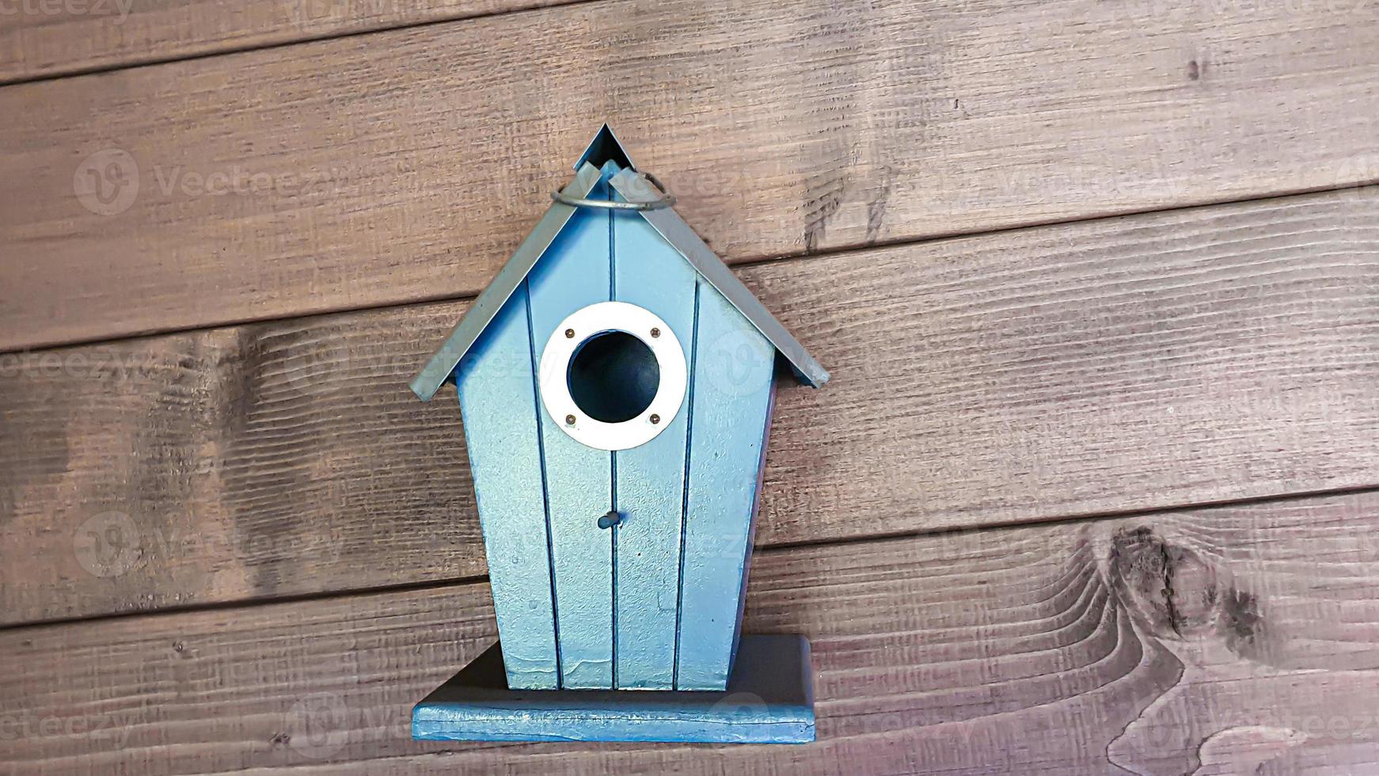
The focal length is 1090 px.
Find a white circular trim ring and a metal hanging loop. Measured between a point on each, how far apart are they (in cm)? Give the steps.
White circular trim ring: pixel (581, 335), depth ≈ 40.6 cm
Metal hanging loop: pixel (617, 204), depth ≈ 39.8 cm
Difference across the image ≈ 4.9 cm
Depth difference = 40.6 - 39.8 = 0.8 cm
Total distance = √(difference across the image² + depth difference²) = √(4.9² + 0.8²) = 5.0 cm
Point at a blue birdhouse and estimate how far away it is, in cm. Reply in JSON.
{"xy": [618, 477], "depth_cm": 40.7}
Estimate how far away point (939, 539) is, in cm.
52.1
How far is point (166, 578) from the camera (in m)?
0.543
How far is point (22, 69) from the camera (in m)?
0.561
